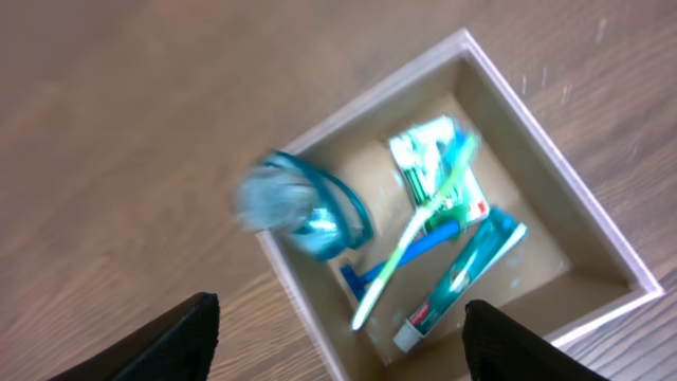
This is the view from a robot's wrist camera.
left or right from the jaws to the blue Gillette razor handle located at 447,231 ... Right
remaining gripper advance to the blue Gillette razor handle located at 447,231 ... 16 centimetres
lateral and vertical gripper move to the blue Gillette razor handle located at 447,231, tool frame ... Right: 9 centimetres and down: 8 centimetres
